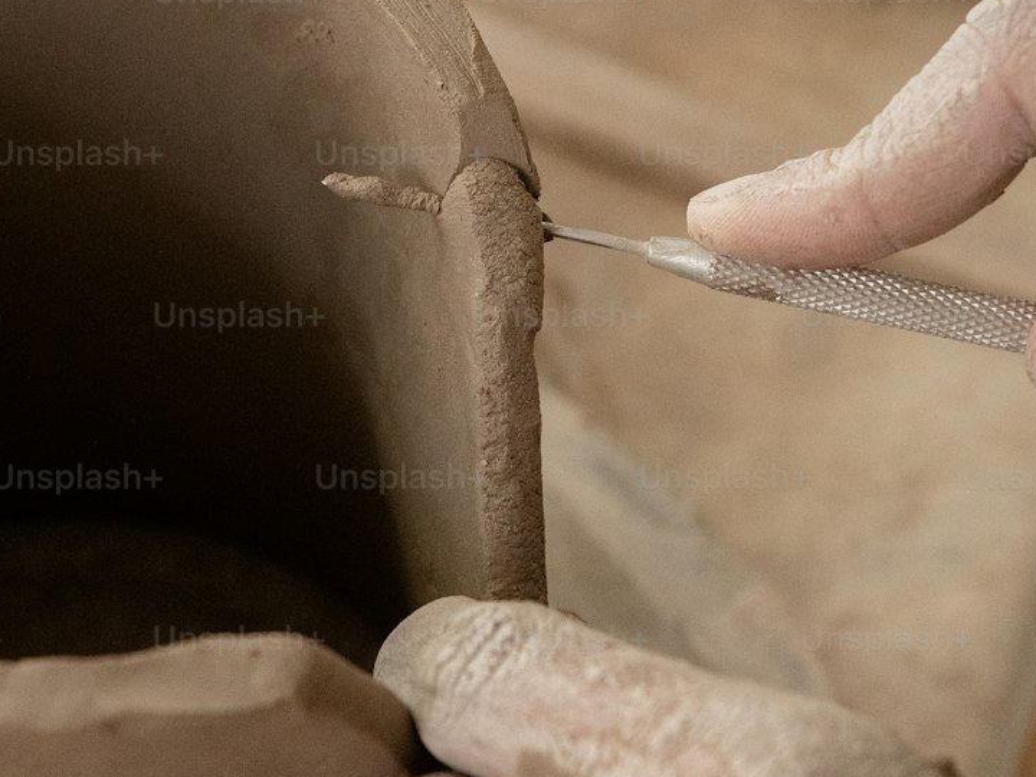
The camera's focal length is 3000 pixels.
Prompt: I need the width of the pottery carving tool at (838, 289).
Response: 0.7 cm

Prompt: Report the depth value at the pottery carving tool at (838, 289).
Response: 45.7 cm

